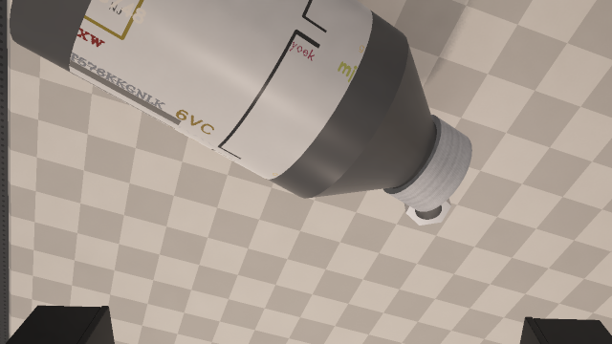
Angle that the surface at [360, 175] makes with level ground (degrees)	34
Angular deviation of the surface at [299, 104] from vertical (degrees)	72
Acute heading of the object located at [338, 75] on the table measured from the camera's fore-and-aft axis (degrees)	60
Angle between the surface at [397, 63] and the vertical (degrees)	27
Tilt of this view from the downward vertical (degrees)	36
